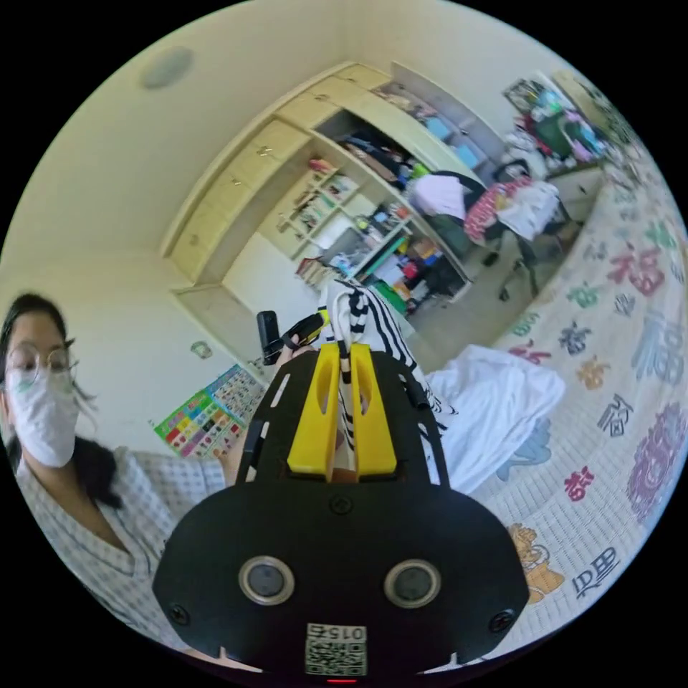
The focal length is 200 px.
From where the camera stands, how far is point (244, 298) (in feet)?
8.111

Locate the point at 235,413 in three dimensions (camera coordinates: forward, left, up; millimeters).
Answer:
(1379, 848, -495)

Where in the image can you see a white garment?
(494, 408)

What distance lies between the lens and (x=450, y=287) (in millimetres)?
1730

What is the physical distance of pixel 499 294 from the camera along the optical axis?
126.4cm

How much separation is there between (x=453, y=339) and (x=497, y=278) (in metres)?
0.709

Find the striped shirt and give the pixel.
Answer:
(373,322)

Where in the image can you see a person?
(64, 459)

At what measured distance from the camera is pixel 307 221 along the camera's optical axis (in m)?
2.021

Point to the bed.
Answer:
(631, 401)

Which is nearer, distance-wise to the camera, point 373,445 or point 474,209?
point 373,445

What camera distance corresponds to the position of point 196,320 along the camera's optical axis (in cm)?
158.2

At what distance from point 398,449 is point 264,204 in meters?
2.667

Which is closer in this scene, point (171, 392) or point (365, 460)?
point (365, 460)

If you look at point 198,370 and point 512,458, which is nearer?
point 512,458

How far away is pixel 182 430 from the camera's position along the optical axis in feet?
3.298

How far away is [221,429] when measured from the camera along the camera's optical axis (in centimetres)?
121.0

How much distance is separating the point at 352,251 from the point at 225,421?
1.911m

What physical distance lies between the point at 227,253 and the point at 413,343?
2.400m

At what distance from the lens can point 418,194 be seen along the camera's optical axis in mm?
1043

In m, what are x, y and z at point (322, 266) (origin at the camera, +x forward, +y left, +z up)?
(1.782, 0.208, 0.762)
